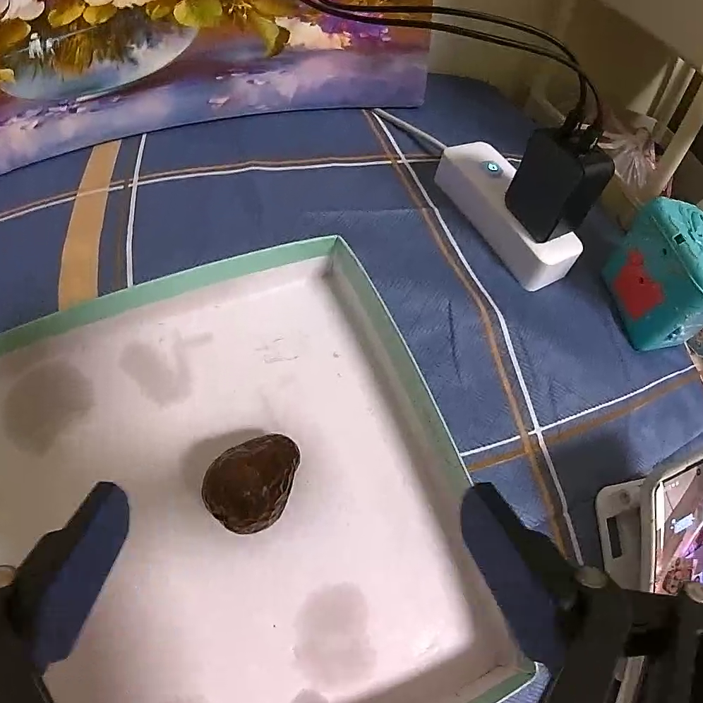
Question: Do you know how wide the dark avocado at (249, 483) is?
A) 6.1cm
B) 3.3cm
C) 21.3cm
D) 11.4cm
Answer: B) 3.3cm

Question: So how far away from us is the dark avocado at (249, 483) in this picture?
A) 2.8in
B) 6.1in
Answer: B) 6.1in

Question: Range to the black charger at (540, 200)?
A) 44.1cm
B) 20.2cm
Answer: B) 20.2cm

